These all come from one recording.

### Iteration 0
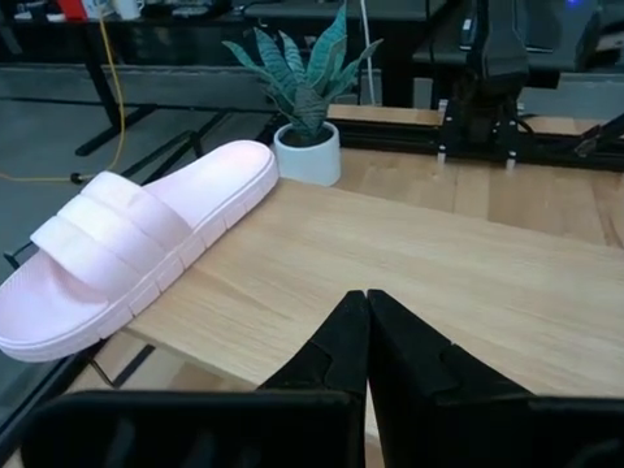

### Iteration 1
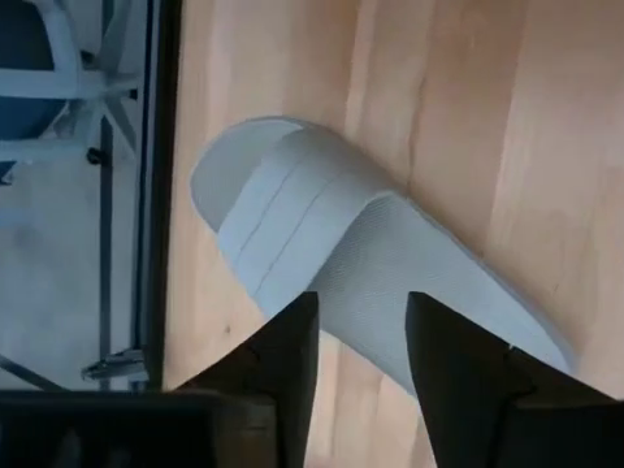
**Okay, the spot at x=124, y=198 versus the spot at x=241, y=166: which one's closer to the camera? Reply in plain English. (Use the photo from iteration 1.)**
Measured from the camera, the closer of the spot at x=124, y=198 and the spot at x=241, y=166 is the spot at x=241, y=166.

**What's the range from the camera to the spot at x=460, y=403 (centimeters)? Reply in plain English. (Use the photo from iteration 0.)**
The spot at x=460, y=403 has a depth from the camera of 5.4 centimeters.


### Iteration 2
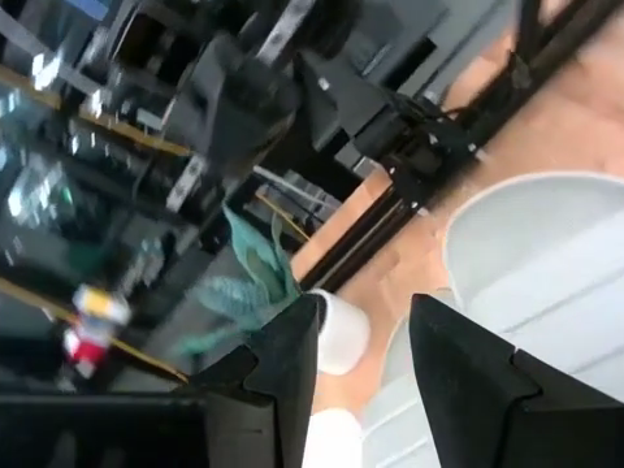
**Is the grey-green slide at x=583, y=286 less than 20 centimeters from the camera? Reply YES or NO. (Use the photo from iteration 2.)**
YES

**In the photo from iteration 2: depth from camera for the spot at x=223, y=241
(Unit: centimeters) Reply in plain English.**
The spot at x=223, y=241 appears at a camera distance of 110.1 centimeters.

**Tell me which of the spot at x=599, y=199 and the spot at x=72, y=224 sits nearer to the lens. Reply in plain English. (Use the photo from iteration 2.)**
Between the spot at x=72, y=224 and the spot at x=599, y=199, the nearer to the camera turns out to be the spot at x=599, y=199.

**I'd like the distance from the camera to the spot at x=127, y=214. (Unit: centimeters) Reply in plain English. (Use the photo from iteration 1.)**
The spot at x=127, y=214 has a depth from the camera of 165.8 centimeters.

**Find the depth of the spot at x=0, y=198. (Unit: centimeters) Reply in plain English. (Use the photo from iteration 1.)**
The spot at x=0, y=198 appears at a camera distance of 212.7 centimeters.

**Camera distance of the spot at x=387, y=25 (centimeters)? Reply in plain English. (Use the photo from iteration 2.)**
The depth of the spot at x=387, y=25 is 86.2 centimeters.

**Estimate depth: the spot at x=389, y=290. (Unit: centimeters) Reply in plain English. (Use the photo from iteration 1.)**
The distance between the lens and the spot at x=389, y=290 is 24.6 centimeters.

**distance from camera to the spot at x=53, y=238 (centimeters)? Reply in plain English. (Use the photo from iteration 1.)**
Along the camera's viewing axis, the spot at x=53, y=238 is 192.9 centimeters out.

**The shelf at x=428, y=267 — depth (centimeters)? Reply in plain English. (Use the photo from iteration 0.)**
Relative to the camera, the shelf at x=428, y=267 sits at a depth of 30.8 centimeters.

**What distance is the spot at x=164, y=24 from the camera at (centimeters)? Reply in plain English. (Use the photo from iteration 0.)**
The camera sees the spot at x=164, y=24 at a depth of 213.1 centimeters.

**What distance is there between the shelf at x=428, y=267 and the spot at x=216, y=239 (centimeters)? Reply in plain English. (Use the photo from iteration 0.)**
The shelf at x=428, y=267 and the spot at x=216, y=239 sit about 17.1 centimeters from each other.

